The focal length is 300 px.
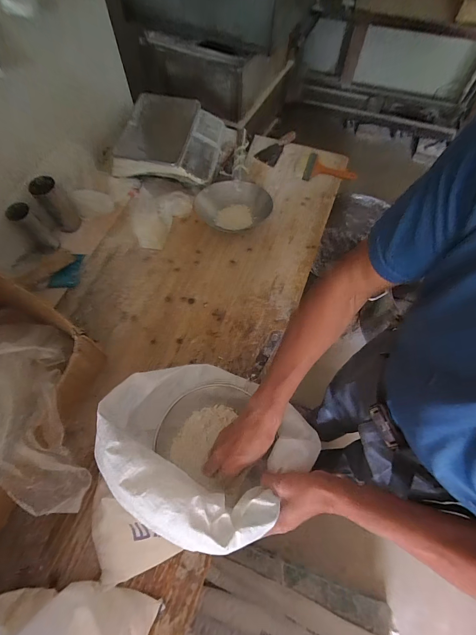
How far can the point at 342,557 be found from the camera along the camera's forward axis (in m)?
1.113

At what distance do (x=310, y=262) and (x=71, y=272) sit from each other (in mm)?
731

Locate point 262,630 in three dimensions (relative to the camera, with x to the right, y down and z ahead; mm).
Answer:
(69, 889, 793)

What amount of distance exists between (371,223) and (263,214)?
0.737 meters

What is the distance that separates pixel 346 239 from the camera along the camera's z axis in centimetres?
152.9

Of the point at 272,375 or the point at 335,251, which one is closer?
the point at 272,375

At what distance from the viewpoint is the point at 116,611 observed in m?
0.497

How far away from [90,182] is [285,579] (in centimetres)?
157.3

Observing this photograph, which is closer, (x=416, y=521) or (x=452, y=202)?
(x=452, y=202)

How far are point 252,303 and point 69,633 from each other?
0.757m

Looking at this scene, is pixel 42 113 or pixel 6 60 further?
pixel 42 113

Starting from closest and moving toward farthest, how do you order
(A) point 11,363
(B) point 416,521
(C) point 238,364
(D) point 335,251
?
(B) point 416,521, (A) point 11,363, (C) point 238,364, (D) point 335,251

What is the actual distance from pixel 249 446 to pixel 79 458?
433 millimetres

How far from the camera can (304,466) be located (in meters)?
0.459

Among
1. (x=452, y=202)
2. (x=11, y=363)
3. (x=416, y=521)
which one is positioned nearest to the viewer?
(x=452, y=202)

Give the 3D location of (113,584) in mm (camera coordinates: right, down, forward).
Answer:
(-241, 518, 537)

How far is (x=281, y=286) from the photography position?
0.898 meters

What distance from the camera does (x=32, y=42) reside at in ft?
2.844

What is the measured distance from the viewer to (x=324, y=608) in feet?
3.256

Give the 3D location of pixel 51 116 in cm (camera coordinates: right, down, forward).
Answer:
(-63.5, -67.8, 105.0)

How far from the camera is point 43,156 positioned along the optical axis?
900mm

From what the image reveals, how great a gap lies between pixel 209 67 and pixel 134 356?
151.9cm

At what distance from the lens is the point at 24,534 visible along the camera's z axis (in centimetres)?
58.5
